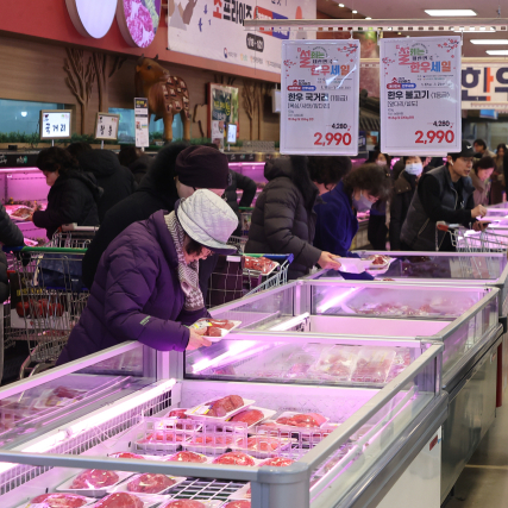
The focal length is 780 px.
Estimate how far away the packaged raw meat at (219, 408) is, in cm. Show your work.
Edge pixels: (193, 417), (252, 400)
True size ≈ 20.1 cm
Apparent size = sqrt((252 - 193)^2 + (417 - 400)^2) = 61 px
Distance from the camera = focal length * true size / apparent size = 780 * 20.1 / 61 = 257.0 cm
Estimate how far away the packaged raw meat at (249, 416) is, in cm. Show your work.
Edge pixels: (229, 421), (276, 411)
True size ≈ 15.4 cm
Apparent size = sqrt((276 - 229)^2 + (421 - 411)^2) = 48 px
Distance from the camera = focal length * true size / apparent size = 780 * 15.4 / 48 = 250.2 cm
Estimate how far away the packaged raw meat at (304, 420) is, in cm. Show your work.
Edge pixels: (276, 418), (326, 421)
True size ≈ 16.1 cm
Apparent size = sqrt((326 - 276)^2 + (421 - 418)^2) = 50 px
Distance from the camera = focal length * true size / apparent size = 780 * 16.1 / 50 = 251.2 cm
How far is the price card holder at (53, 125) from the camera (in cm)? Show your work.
Edge pixels: (53, 109), (53, 145)
True size ≈ 33.3 cm
Apparent size = 145 - 109 = 36 px
Distance from the camera = focal length * true size / apparent size = 780 * 33.3 / 36 = 721.5 cm
